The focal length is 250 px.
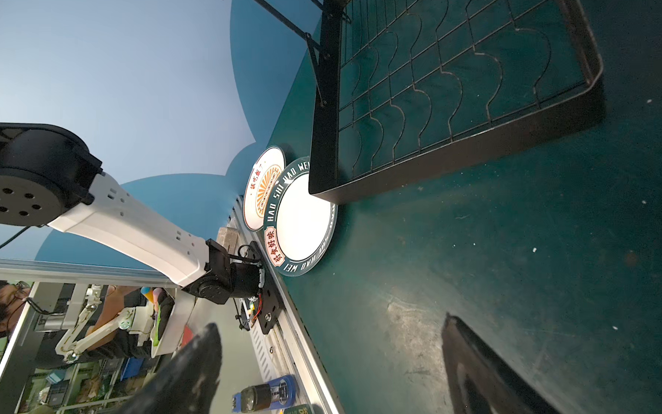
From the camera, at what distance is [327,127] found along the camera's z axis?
0.39 m

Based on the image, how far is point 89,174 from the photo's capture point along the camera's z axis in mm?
304

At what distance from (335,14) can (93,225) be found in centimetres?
50.9

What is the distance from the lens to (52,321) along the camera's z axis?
2.302ft

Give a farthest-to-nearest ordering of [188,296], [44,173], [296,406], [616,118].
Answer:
1. [188,296]
2. [296,406]
3. [44,173]
4. [616,118]

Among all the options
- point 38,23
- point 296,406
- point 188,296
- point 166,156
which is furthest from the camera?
point 188,296

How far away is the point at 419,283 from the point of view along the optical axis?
0.28 metres

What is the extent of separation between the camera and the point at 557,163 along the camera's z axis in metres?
0.21

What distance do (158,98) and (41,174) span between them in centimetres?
39.3

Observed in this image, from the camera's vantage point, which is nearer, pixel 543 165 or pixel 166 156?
pixel 543 165

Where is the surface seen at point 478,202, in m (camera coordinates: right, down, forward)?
(0.144, -0.005, 0.249)

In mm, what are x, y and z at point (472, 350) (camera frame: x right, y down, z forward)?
(41, 38, 75)

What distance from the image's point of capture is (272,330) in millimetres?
462

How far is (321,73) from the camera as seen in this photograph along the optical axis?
404 mm

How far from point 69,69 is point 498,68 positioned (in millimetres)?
748

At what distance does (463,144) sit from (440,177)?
8.1cm

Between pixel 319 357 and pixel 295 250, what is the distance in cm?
15.8

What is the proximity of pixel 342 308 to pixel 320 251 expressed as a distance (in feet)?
0.27

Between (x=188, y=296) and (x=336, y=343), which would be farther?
(x=188, y=296)

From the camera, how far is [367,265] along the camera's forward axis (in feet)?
1.10

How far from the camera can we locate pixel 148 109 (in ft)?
1.85

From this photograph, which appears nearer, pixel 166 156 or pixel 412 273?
pixel 412 273

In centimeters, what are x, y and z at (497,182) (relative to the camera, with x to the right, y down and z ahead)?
(15.8, -2.3, 24.0)
